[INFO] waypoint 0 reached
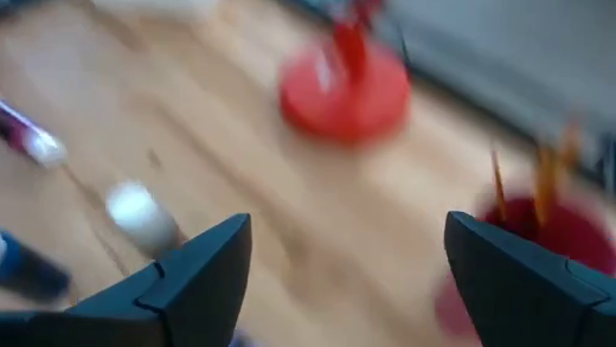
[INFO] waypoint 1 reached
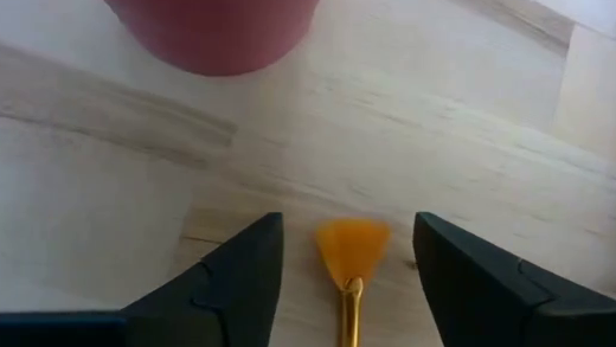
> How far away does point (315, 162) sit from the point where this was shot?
Approximately 10.9 cm
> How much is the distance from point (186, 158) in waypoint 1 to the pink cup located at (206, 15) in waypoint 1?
Approximately 4.4 cm
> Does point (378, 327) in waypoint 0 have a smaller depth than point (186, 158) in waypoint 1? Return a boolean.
False
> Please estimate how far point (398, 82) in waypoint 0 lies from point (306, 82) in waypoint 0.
Approximately 10.0 cm
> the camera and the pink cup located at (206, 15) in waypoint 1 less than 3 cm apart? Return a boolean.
False
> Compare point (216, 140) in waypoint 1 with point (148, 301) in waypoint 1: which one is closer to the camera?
Point (148, 301) in waypoint 1
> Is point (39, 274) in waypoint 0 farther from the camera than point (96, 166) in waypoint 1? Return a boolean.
True
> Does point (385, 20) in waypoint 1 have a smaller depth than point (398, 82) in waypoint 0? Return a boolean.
True
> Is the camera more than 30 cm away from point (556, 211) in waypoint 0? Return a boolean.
False
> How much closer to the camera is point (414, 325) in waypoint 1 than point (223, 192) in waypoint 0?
26.4 cm
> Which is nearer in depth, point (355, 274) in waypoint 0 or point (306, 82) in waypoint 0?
Point (355, 274) in waypoint 0
